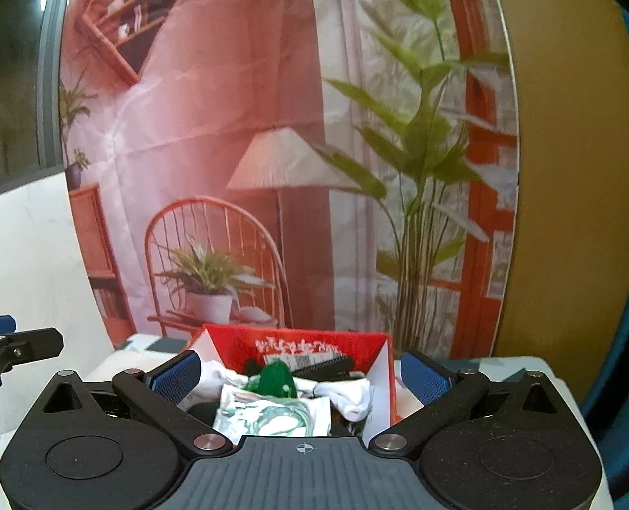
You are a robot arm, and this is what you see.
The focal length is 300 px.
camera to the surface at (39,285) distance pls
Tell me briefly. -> It's roughly 85.1 cm from the lens.
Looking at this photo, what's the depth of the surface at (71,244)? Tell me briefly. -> Maybe 94.9 cm.
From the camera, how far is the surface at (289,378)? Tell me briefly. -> I'd estimate 40.7 cm.
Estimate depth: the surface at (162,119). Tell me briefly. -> About 64.2 cm.
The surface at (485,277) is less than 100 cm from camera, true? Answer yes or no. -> yes
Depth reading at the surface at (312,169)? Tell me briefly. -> The surface at (312,169) sits about 61.9 cm away.
